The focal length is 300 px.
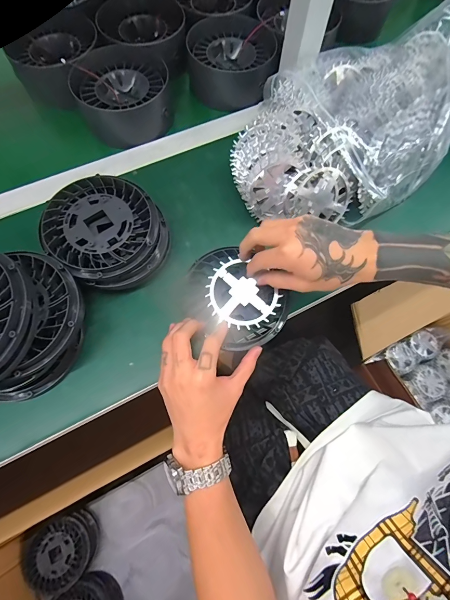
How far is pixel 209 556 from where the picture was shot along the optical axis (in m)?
0.30

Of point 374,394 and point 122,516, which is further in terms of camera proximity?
point 122,516

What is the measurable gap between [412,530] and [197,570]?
0.22 m

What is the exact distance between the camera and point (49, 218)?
356 millimetres

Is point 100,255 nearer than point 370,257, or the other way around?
point 370,257

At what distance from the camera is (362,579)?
0.29 metres

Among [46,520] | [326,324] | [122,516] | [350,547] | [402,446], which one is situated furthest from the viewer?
[326,324]

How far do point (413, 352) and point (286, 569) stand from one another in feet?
2.58

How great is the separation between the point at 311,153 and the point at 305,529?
18.37 inches

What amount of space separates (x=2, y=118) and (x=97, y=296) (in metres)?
1.07

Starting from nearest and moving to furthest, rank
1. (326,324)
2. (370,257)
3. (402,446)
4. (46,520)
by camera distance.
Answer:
1. (370,257)
2. (402,446)
3. (46,520)
4. (326,324)

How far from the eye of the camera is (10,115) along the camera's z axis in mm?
1037

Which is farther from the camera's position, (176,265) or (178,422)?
(176,265)

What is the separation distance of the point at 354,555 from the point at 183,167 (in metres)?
0.53

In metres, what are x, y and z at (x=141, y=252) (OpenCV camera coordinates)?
(-0.097, -0.055, 0.352)

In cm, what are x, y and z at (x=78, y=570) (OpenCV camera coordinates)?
(-31.5, 58.1, 65.1)

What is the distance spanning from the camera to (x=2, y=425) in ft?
1.08

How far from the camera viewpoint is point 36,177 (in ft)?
3.79

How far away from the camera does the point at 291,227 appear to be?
29.7 centimetres

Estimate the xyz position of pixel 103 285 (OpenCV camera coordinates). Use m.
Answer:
(-0.142, -0.017, 0.353)

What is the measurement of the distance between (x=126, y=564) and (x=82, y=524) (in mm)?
142

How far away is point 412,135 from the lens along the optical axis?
383mm

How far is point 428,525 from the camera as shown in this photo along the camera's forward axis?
29.1 centimetres
